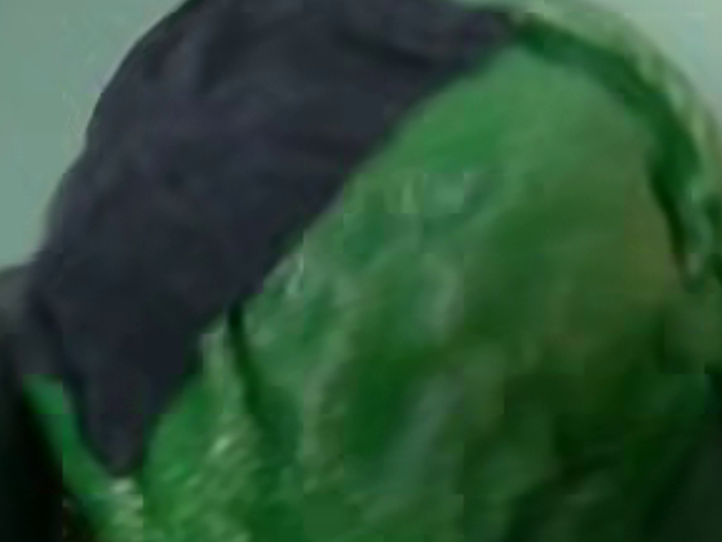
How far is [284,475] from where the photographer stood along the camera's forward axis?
0.065 metres

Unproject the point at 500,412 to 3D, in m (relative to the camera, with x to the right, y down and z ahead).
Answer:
(0.009, 0.009, 0.067)

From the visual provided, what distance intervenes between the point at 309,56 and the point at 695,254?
0.032m

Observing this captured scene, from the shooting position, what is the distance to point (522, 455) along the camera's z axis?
0.069 meters

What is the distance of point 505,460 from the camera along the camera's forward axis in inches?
2.68

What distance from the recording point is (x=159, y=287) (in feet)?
0.222

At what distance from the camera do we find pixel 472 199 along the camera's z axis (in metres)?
0.064

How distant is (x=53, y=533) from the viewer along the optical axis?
0.251 ft

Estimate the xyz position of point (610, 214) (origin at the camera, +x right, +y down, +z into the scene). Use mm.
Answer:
(17, -4, 68)

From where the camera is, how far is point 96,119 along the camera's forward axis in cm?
8.1

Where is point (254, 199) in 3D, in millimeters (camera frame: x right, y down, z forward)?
(-7, -5, 66)

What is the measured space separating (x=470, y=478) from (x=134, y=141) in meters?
0.034

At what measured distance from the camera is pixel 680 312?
2.90 inches

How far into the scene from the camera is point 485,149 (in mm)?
65

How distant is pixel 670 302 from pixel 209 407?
34 mm

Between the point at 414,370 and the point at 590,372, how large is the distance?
0.53 inches

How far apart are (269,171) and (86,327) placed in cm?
1.7
